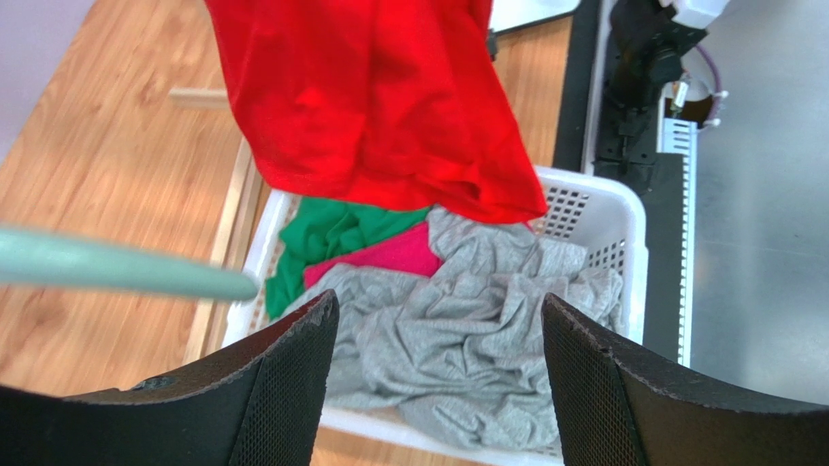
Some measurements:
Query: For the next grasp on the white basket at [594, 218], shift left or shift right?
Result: right
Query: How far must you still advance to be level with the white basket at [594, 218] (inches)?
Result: about 9.0 inches
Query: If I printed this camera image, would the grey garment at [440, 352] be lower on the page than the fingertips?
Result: yes
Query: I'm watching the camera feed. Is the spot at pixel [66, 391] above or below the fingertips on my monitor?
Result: below
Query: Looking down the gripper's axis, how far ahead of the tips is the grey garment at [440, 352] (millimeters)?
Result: about 87 millimeters
